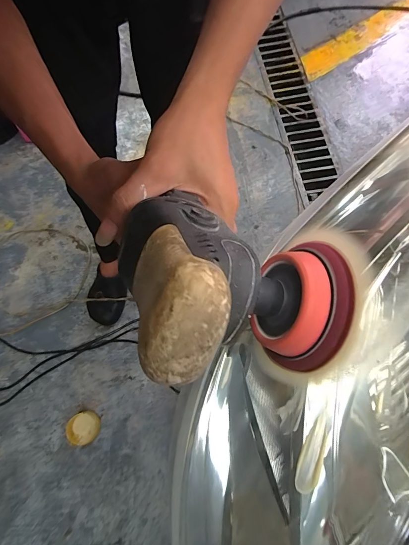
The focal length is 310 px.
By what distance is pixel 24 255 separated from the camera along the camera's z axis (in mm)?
1088

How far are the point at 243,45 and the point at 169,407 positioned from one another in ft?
2.950

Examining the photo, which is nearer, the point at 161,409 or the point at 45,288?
the point at 161,409

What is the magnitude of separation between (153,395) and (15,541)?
1.573 feet

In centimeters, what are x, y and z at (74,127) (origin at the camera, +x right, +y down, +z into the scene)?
(-13.8, -15.3, 33.2)

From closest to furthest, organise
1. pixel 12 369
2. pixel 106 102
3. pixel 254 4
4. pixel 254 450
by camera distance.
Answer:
pixel 254 4
pixel 254 450
pixel 106 102
pixel 12 369

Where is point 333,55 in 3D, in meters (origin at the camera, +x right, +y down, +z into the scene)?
(0.604, -1.017, 1.464)

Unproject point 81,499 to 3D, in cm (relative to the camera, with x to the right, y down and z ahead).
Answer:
(-33.5, 62.0, 86.0)

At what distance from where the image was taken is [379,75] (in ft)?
4.633

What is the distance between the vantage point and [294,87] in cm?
141.5

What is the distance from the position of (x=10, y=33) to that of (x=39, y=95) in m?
0.062

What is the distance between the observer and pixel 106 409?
932 mm

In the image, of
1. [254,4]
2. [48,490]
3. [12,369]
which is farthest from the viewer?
[12,369]

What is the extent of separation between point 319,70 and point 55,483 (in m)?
1.856

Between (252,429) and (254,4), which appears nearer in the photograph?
(254,4)

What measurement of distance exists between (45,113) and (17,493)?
39.36 inches

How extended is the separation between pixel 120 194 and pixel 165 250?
89 mm

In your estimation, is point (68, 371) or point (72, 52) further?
point (68, 371)

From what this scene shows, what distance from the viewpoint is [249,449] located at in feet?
1.461

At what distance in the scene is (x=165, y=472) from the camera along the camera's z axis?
891 mm

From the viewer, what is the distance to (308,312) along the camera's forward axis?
0.185 metres

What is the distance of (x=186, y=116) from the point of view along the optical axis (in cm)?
23.7

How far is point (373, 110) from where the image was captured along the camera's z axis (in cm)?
137.0
